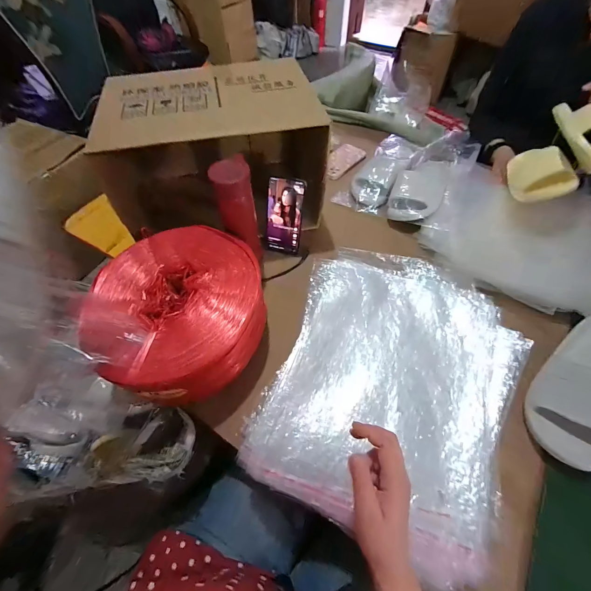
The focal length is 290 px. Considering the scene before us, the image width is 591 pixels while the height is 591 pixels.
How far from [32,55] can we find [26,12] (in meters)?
0.15

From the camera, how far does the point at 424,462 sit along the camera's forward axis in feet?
1.34

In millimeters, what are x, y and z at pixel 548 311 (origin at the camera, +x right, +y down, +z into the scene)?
(476, 29, 548)

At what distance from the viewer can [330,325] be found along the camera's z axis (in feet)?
1.70

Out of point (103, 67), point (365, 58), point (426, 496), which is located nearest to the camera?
point (426, 496)

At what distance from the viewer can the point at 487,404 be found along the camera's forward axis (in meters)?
0.45

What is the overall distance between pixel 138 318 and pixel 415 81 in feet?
4.52

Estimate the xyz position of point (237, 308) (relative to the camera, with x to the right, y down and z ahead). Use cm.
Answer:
(-8.8, 2.0, 44.6)

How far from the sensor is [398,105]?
3.843ft

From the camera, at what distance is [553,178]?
23.87 inches

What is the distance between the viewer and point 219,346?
41.4 centimetres

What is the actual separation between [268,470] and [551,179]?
776 mm

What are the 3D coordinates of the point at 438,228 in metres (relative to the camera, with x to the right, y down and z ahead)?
(0.316, -0.148, 0.644)

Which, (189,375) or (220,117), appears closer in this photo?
(189,375)

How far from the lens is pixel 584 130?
1.881ft

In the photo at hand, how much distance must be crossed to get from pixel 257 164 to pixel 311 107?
1.076 ft

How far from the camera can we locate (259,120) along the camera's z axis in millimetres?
518

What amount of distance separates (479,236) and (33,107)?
2.02 m

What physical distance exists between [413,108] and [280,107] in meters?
0.92

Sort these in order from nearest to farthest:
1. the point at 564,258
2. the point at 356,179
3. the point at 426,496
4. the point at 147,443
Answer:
the point at 426,496, the point at 147,443, the point at 564,258, the point at 356,179

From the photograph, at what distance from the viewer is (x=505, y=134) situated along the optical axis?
0.95 m

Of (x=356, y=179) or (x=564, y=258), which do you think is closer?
(x=564, y=258)

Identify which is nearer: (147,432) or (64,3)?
(147,432)
